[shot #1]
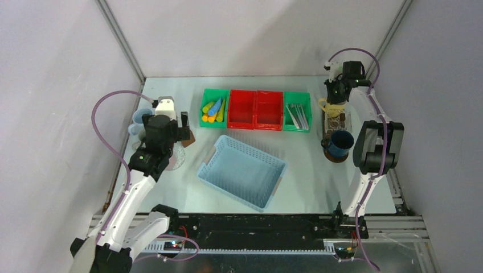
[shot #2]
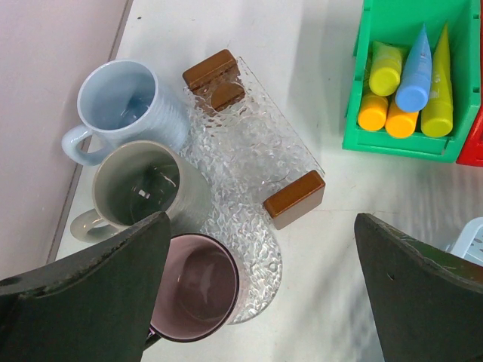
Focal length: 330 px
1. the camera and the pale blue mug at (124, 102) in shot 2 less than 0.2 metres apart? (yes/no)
No
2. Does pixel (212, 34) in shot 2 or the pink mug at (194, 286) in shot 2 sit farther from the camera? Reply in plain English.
Pixel (212, 34) in shot 2 is the more distant one.
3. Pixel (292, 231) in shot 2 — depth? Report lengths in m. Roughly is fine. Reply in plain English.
0.36 metres or so.
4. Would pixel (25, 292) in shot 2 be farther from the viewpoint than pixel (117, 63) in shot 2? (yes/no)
No
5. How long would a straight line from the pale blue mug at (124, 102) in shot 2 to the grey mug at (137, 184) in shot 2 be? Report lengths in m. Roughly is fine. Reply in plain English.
About 0.11 metres apart.
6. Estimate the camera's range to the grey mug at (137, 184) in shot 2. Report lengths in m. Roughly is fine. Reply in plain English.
Its depth is about 0.38 metres.
